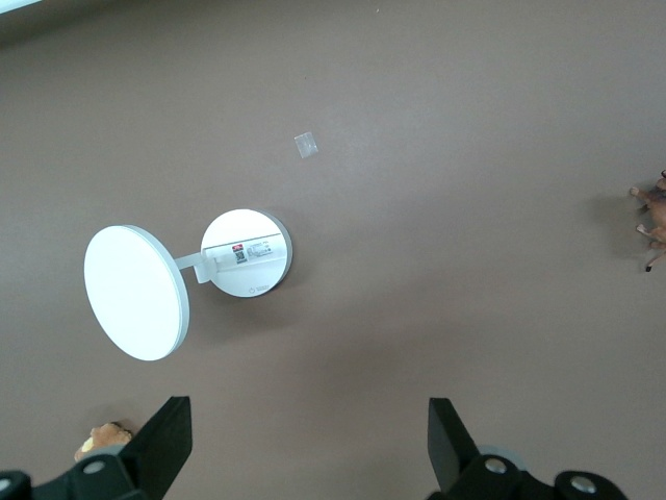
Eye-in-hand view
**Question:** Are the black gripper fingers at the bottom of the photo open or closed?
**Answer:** Open

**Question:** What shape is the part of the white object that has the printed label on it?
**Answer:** Round, like a disc

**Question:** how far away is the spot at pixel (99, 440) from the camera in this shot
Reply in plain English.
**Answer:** Estimated at 23.4 inches.

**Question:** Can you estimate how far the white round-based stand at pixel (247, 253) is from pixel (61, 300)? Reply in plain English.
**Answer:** 12.1 inches

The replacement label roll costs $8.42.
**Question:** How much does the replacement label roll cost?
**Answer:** The replacement label roll costs $8.42.

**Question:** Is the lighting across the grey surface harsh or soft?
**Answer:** Fairly soft and dim

